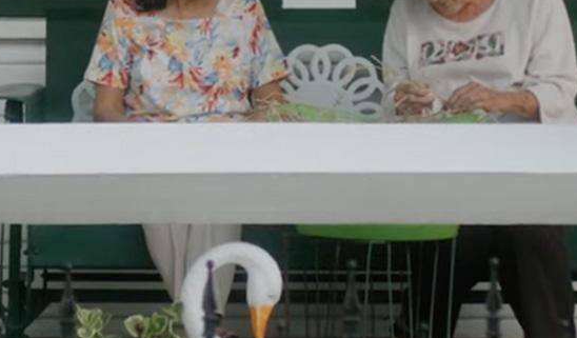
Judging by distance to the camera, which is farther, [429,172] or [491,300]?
[429,172]

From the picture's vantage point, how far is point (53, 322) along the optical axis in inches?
292

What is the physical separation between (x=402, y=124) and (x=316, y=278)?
46.9 inches

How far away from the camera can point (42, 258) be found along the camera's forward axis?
6.35m

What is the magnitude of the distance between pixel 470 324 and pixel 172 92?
1.36m

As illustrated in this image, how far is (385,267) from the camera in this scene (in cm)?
702

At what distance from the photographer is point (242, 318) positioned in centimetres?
731

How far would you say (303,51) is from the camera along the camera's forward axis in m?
6.92

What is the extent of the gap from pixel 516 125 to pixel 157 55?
1.64m

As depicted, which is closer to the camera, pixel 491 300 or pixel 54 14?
pixel 491 300

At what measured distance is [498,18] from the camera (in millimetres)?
6459

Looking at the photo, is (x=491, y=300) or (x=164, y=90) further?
(x=164, y=90)

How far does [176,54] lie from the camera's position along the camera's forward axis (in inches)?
262

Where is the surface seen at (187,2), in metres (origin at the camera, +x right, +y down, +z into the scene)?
(-0.29, -0.48, 6.72)

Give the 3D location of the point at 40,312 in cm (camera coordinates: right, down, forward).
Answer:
(-74, 43, 685)

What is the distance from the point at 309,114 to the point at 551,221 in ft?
3.86

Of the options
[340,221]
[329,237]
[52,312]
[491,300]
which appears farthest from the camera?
[52,312]

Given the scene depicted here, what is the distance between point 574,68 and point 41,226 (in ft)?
5.01

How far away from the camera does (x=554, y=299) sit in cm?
597

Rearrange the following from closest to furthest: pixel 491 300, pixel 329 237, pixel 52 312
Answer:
pixel 491 300
pixel 329 237
pixel 52 312

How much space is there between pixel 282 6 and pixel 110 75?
2.76ft

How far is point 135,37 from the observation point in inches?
262

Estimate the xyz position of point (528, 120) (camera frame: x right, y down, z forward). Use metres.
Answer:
(0.65, -0.13, 6.30)
